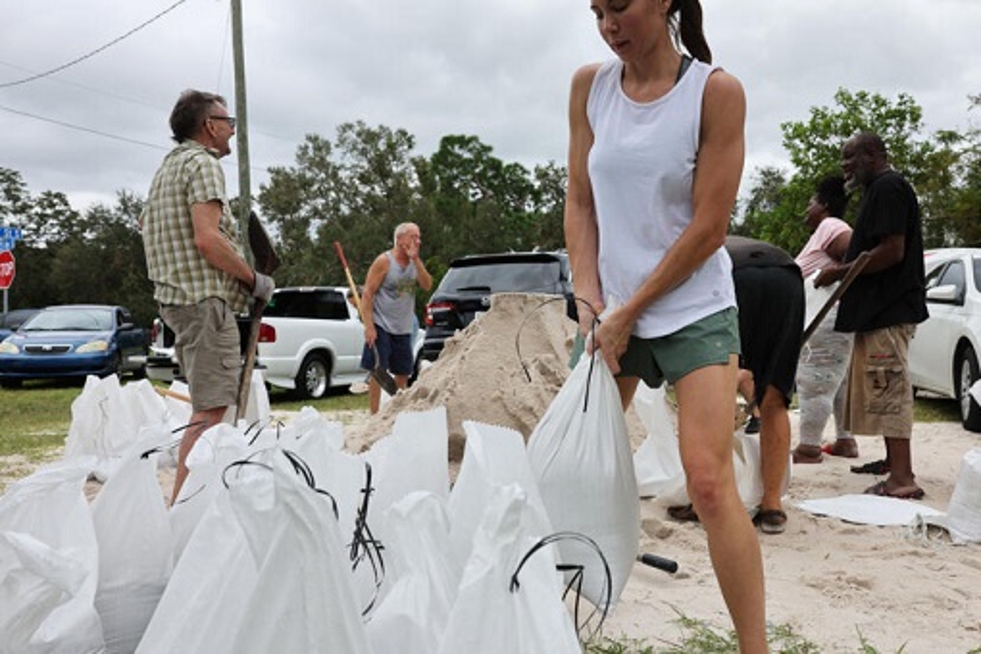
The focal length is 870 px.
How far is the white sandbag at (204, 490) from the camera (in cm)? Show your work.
Edge pixels: (248, 441), (172, 561)
Real size ≈ 39.1 cm
Size in pixels = √((248 - 172)² + (561 - 441)²) = 142 px
Depth = focal length × real size / size in pixels = 870 × 39.1 / 142 = 239.6 cm
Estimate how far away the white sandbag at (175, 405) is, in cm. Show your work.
Edge pixels: (174, 380), (181, 425)
Real size ≈ 29.3 cm
Size in pixels = √((181 - 174)² + (425 - 380)²) = 46 px
Depth = focal length × real size / size in pixels = 870 × 29.3 / 46 = 554.2 cm
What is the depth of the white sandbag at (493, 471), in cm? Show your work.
Edge pixels: (469, 420), (462, 566)
Real size ≈ 31.8 cm
Size in pixels = √((469 - 462)² + (566 - 420)²) = 146 px
Depth = focal length × real size / size in pixels = 870 × 31.8 / 146 = 189.5 cm
